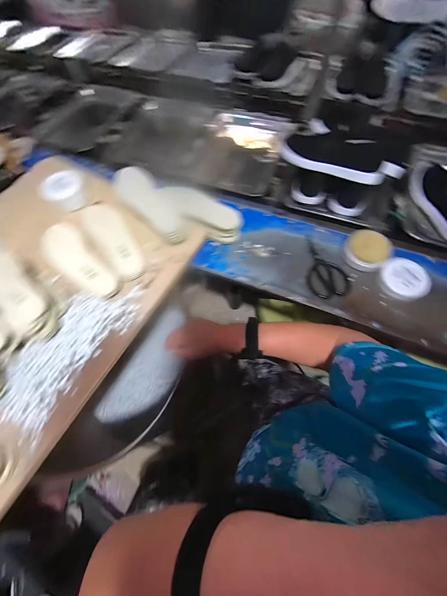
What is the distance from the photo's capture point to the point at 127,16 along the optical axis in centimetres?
160.1

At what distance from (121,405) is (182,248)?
0.69 meters

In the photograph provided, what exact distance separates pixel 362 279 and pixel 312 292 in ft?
0.44

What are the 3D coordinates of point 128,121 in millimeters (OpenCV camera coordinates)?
(-351, -657, 833)

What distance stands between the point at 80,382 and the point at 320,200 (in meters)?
0.72

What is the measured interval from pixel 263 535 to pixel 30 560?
2.622ft

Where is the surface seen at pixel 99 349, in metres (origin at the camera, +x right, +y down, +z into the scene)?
(-0.269, 0.113, 0.486)

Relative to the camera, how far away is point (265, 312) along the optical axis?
1054mm

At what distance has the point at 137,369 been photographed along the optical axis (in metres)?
0.91

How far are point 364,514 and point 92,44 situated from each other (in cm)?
192.7

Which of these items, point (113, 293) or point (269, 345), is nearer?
point (269, 345)

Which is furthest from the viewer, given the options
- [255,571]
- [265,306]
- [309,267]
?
[265,306]

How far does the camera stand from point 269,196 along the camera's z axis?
0.66 m

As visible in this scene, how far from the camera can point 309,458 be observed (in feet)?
0.72

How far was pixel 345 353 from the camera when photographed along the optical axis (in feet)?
0.98

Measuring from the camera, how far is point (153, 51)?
1.17 meters

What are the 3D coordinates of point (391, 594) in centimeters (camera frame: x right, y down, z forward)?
(6.9, 12.2, 9.3)

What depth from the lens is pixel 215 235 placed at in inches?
24.17

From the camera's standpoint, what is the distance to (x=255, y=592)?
0.10 meters

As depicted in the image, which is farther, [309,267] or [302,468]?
[309,267]

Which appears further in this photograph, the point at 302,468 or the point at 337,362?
the point at 337,362

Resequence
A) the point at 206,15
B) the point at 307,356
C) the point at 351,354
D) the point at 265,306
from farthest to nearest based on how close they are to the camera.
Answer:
the point at 206,15
the point at 265,306
the point at 307,356
the point at 351,354

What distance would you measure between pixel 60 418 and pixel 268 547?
0.48 meters
